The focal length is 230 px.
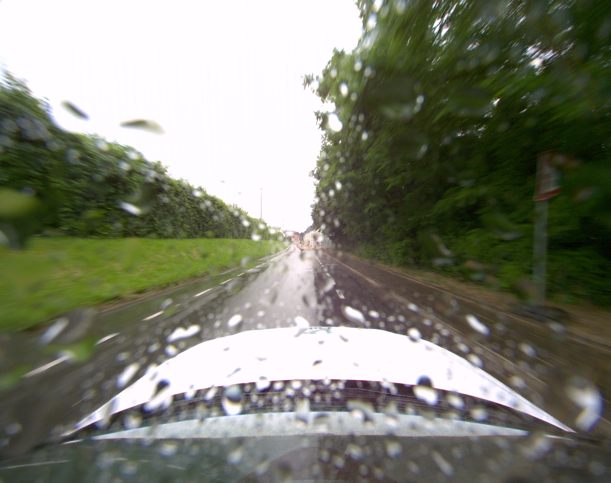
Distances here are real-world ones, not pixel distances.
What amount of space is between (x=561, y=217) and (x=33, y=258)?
12.5 meters

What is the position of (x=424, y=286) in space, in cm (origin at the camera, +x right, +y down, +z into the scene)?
(352, 140, 703)

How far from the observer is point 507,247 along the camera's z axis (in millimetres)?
5357

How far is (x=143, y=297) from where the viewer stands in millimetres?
6490

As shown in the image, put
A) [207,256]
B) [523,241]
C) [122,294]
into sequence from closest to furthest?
[523,241]
[122,294]
[207,256]

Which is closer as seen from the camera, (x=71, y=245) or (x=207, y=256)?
(x=71, y=245)

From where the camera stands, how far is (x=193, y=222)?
16.9 meters

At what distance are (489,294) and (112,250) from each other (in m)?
11.7

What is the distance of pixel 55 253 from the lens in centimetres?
629

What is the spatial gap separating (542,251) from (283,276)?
8.29 meters

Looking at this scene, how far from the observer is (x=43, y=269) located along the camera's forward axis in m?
5.49

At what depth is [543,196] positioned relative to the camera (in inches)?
162

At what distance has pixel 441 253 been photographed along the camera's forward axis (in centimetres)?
773

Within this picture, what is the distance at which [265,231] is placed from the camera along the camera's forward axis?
51.1 meters

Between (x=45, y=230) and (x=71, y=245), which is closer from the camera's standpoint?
(x=71, y=245)

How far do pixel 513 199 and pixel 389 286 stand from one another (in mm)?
3694

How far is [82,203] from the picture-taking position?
8.31 metres

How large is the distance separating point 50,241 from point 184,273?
384cm

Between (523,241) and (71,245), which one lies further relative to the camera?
(71,245)

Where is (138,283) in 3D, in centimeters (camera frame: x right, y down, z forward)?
(-516, 128, 691)

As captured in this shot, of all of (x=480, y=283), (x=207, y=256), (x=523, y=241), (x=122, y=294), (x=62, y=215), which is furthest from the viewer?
(x=207, y=256)

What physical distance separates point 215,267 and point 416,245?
1006cm

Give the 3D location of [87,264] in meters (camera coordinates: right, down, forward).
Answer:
(-6.41, 0.69, 6.59)
